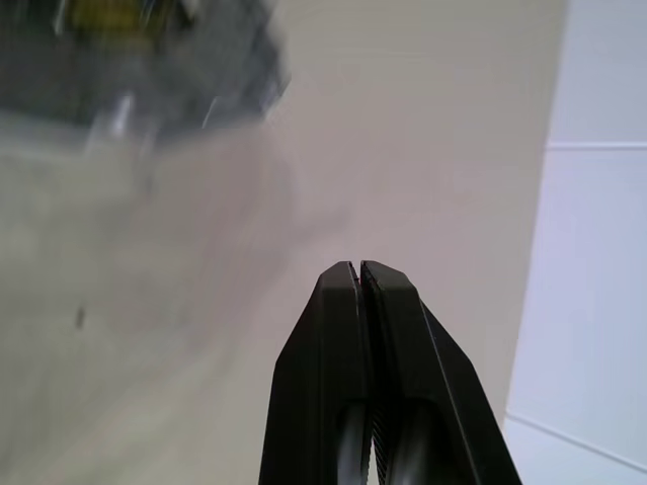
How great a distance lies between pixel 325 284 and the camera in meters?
0.08

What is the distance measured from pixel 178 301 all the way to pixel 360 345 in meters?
0.12

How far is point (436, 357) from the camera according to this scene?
0.06 meters

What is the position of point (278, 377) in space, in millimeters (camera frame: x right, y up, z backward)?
(-7, -22, -64)

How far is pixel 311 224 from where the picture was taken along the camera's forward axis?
0.692 ft

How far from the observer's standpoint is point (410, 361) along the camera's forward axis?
63 mm

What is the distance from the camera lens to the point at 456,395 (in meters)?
0.06

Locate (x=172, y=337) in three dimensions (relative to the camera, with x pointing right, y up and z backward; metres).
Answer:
(-0.061, -0.039, -0.161)

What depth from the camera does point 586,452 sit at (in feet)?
1.64

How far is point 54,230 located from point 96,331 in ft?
0.13

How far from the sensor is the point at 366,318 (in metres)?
0.08

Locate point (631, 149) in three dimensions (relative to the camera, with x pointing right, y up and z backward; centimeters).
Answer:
(33.2, 10.1, -43.0)

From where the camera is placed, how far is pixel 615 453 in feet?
1.57

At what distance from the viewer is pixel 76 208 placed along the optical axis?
130 millimetres
